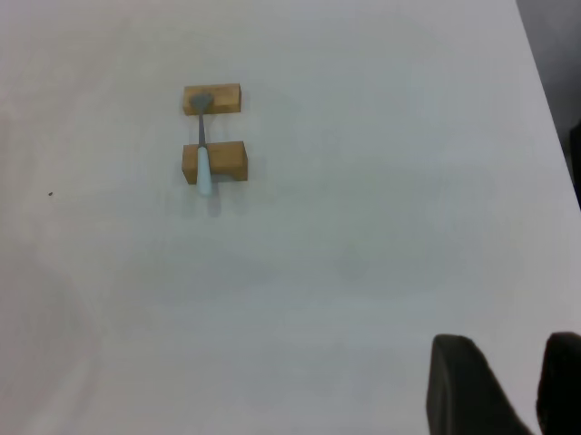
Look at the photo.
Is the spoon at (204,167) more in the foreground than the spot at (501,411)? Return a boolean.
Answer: false
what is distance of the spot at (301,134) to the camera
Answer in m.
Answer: The camera is 0.586 meters from the spot at (301,134).
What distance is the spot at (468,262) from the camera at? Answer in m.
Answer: 0.504 meters, roughly.
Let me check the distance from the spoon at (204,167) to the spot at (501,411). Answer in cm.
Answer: Estimated: 47.1 centimeters.
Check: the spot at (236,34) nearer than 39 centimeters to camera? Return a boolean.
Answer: false
